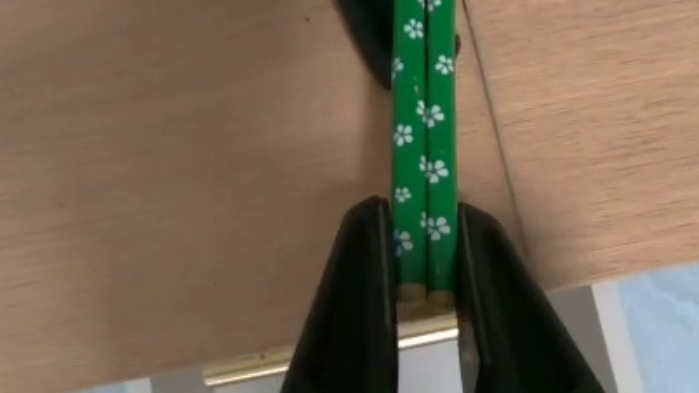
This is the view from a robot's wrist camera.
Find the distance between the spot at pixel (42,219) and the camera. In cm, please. 15.4 centimeters.
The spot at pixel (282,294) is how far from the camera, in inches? Looks like 5.8 inches.
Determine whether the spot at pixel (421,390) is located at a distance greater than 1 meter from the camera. no
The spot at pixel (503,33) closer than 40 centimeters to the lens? yes
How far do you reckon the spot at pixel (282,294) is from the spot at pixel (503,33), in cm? Looks like 9.5 centimeters.
